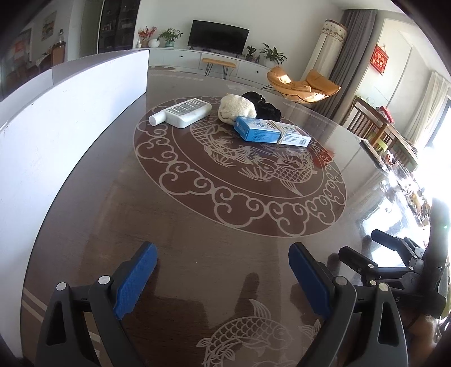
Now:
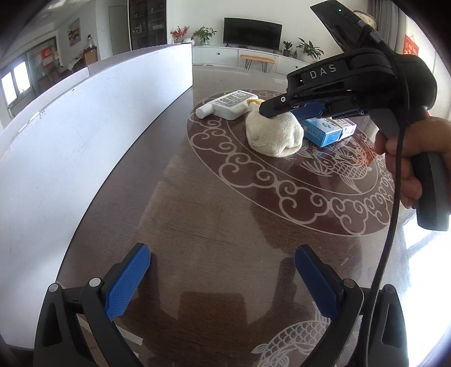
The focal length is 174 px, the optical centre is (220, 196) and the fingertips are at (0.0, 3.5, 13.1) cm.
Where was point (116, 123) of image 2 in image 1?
[71, 133]
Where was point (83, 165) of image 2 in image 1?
[41, 176]
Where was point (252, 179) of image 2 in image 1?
[189, 187]
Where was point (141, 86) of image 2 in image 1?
[95, 96]
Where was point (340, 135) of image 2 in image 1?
[280, 137]
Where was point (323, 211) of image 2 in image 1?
[259, 215]
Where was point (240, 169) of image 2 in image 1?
[179, 177]
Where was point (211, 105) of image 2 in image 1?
[164, 113]
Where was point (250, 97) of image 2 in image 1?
[203, 106]
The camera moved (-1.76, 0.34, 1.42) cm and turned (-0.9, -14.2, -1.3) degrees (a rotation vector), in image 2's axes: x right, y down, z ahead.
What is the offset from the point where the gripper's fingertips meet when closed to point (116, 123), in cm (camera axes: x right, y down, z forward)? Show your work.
In image 1: (71, 133)
Lens distortion: too large to triangulate
Estimated depth ≈ 14.6 cm
Right of the camera ≈ -10.9 cm
Down from the camera ≈ -7.6 cm
Offset = (right, down, depth) - fingertips = (-10.9, -7.6, 14.6) - (0.0, 3.5, 13.1) = (-10.9, -11.1, 1.5) cm
Is that point where the fingertips would close? no
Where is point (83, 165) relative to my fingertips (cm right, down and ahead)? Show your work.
In image 1: (41, 176)
Lens distortion: too large to triangulate
Estimated depth ≈ 11.6 cm
Right of the camera ≈ -12.0 cm
Down from the camera ≈ -2.7 cm
Offset = (right, down, depth) - fingertips = (-12.0, -2.7, 11.6) - (0.0, 3.5, 13.1) = (-12.0, -6.2, -1.5) cm
Is that point where the fingertips would close? no
